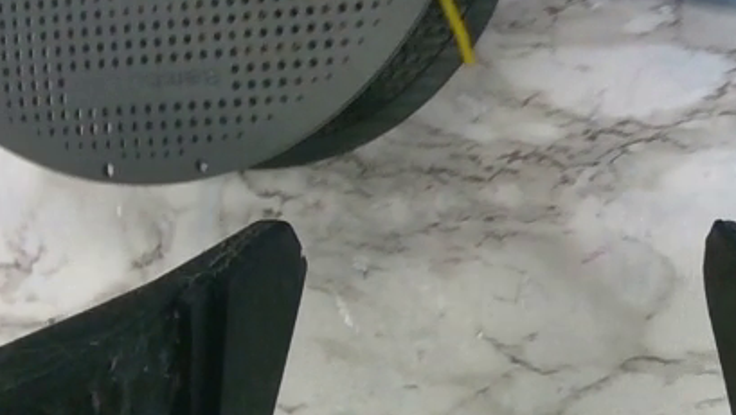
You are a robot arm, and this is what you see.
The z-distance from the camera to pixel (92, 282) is 0.329 m.
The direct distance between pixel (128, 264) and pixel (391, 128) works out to 0.118 m.
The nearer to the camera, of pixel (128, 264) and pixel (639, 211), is pixel (639, 211).
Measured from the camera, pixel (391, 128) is 0.275 m away.
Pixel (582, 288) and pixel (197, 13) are 0.147 m apart.
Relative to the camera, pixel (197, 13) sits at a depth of 0.223 m.
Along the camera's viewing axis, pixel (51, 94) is 0.243 m out.
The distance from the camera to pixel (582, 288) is 0.257 m.
